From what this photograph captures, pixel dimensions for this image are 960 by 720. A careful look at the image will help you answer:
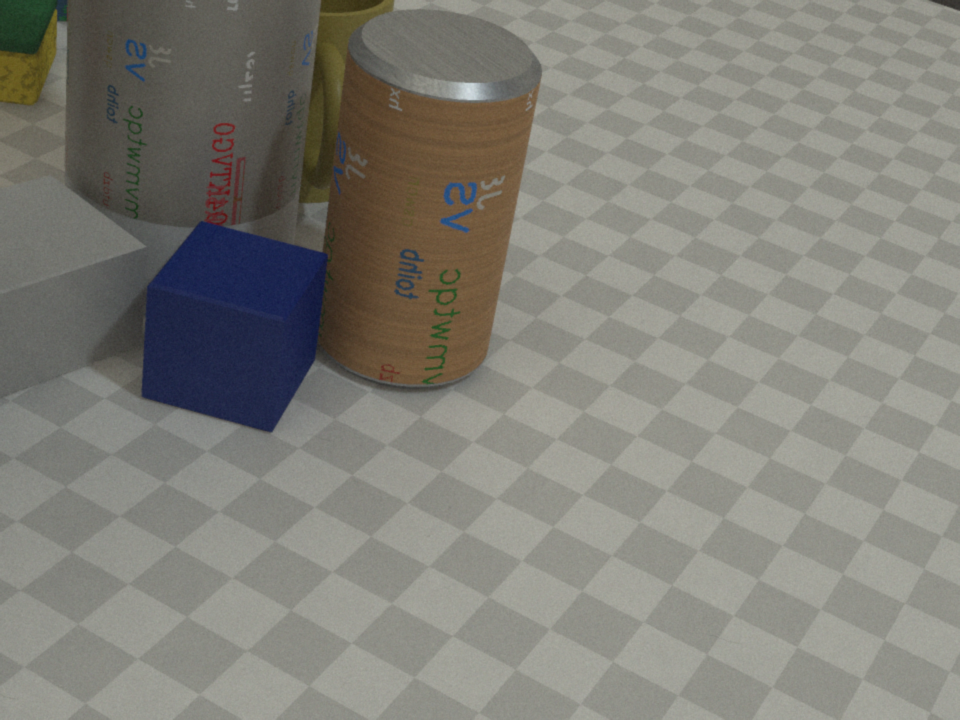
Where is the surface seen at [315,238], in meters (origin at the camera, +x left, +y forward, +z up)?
(0.067, 0.669, 0.050)

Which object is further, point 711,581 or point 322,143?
point 322,143

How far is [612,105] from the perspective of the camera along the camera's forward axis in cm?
82.3

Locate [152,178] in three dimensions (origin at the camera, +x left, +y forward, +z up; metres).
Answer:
(0.115, 0.571, 0.064)

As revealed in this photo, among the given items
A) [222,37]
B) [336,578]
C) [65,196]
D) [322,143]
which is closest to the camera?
[336,578]

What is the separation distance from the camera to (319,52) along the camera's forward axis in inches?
25.31

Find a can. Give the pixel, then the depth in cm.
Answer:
[423, 194], 54.2 cm

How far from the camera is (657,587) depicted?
523 mm

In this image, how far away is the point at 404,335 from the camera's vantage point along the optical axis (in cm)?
57.3

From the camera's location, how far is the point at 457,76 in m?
0.53

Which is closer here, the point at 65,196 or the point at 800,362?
the point at 65,196

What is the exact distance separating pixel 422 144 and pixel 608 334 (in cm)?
14.5

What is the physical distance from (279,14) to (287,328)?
4.22 inches

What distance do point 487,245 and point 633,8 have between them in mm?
416

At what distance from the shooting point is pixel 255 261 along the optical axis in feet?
1.83

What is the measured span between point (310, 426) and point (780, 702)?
0.606 feet

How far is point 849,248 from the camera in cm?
73.6

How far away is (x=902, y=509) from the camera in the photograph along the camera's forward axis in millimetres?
579
